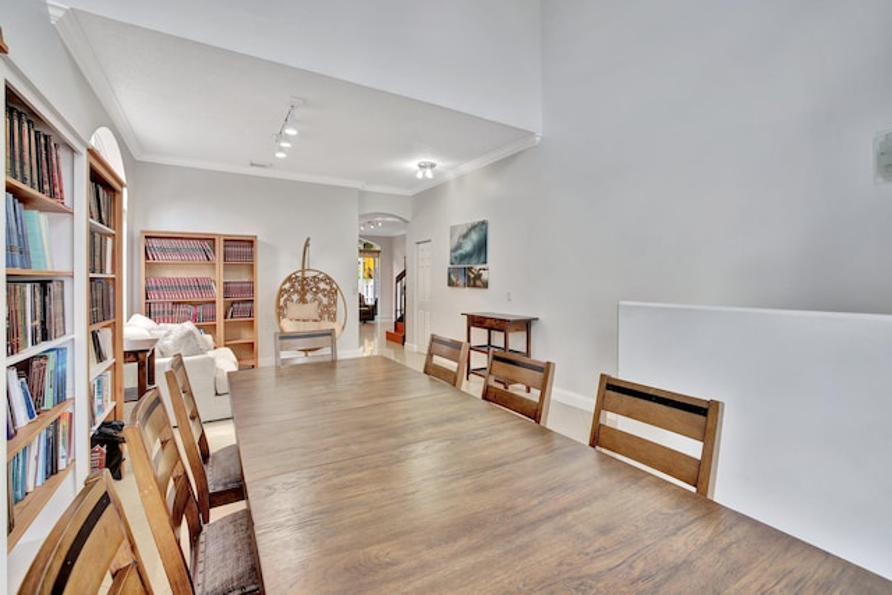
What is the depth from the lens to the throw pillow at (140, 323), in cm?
419.3
